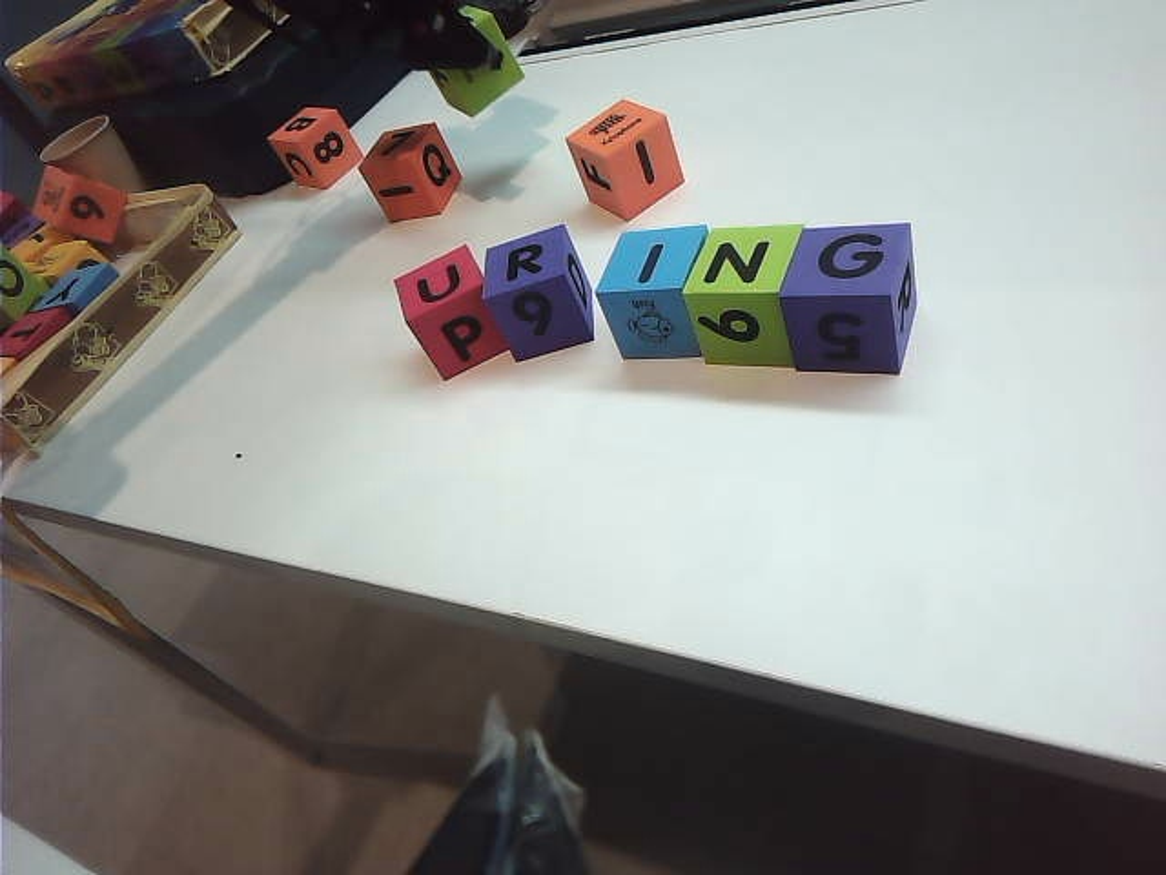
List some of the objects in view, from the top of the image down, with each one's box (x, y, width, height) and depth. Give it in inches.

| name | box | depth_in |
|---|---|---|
| red letter block | [567, 100, 116, 121] | 21.2 |
| red letter block | [268, 108, 95, 82] | 29.5 |
| paper cup | [40, 115, 106, 76] | 31.9 |
| red letter block | [361, 122, 102, 100] | 25.1 |
| red letter block | [35, 166, 93, 76] | 30.5 |
| wooden tray | [0, 184, 240, 279] | 27.6 |
| purple letter block | [483, 224, 111, 137] | 18.4 |
| purple letter block | [780, 224, 136, 150] | 14.7 |
| orange letter block | [11, 224, 64, 44] | 30.6 |
| blue letter block | [596, 226, 113, 133] | 16.9 |
| orange letter block | [33, 241, 74, 45] | 28.7 |
| red letter block | [395, 244, 113, 135] | 19.0 |
| blue letter block | [31, 262, 87, 53] | 26.5 |
| red letter block | [0, 306, 73, 53] | 25.5 |

